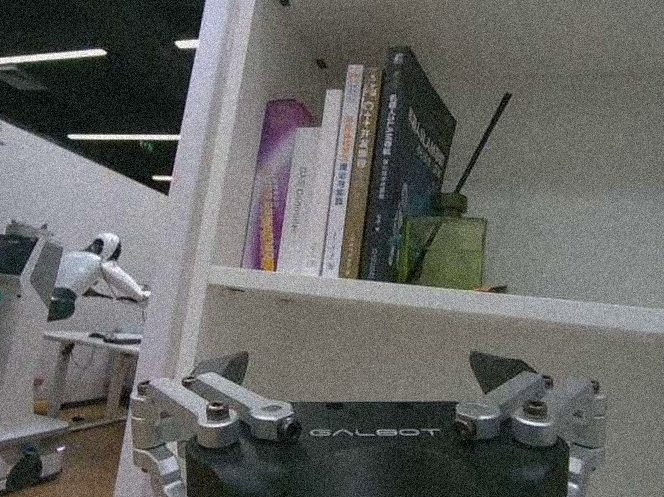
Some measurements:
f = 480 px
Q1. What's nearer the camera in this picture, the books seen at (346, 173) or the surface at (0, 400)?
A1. The books seen at (346, 173).

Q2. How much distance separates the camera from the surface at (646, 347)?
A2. Approximately 54 cm.

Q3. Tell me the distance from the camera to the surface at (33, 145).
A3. Approximately 360 cm.

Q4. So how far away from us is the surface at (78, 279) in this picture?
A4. Approximately 263 cm.

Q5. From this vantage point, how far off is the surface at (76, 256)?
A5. Approximately 266 cm.

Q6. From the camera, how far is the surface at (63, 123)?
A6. Approximately 670 cm.

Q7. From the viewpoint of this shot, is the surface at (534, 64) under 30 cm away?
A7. No.

